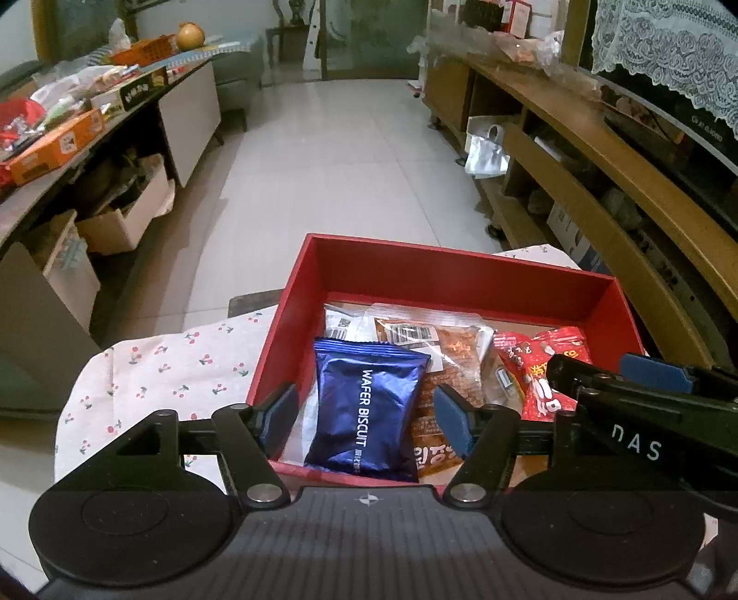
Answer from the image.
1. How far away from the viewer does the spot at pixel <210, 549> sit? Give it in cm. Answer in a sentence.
The camera is separated from the spot at pixel <210, 549> by 4 cm.
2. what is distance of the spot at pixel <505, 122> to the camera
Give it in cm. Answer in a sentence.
Measured from the camera, the spot at pixel <505, 122> is 85 cm away.
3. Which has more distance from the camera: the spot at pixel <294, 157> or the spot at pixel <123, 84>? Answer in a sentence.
Of the spot at pixel <123, 84> and the spot at pixel <294, 157>, the more distant from the viewpoint is the spot at pixel <294, 157>.
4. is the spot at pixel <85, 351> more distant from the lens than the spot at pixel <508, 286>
Yes.
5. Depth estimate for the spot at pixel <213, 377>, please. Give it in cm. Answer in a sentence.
In this image, the depth of the spot at pixel <213, 377> is roughly 27 cm.
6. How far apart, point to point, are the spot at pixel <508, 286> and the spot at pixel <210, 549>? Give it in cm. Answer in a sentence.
Measured in 3D, the distance from the spot at pixel <508, 286> to the spot at pixel <210, 549> is 30 cm.
